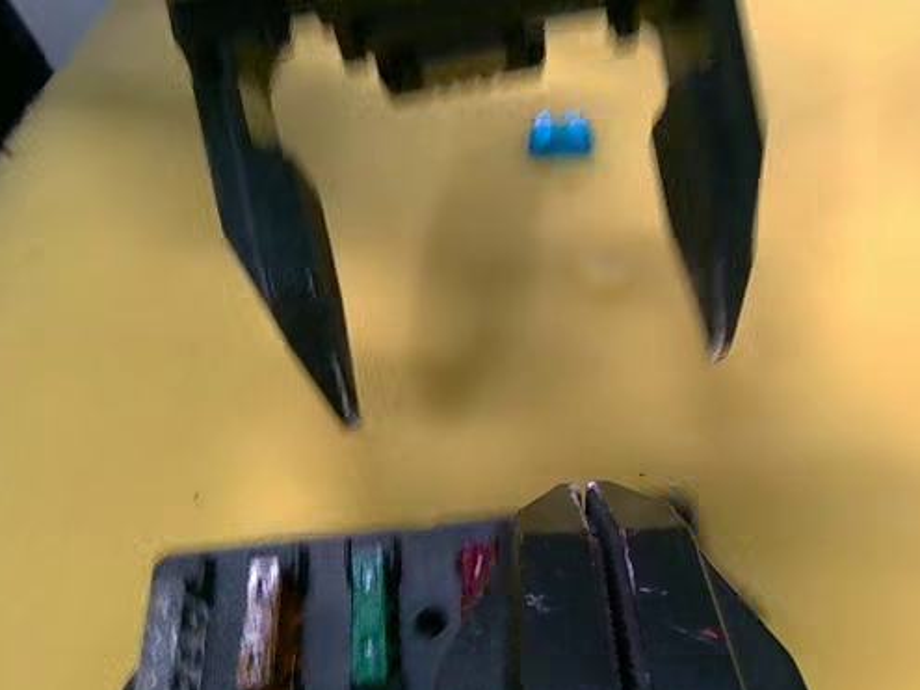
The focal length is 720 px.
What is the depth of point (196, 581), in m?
0.120
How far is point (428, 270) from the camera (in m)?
0.189
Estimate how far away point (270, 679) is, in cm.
10.7
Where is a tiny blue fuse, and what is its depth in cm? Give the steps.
Pixel: (558, 136)
Edge pixels: (528, 135), (591, 135)
Apparent span = 591 - 528 = 63 px
True span: about 1.8 cm
Distance = focal length * true span / apparent span = 720 * 1.8 / 63 = 20.6 cm
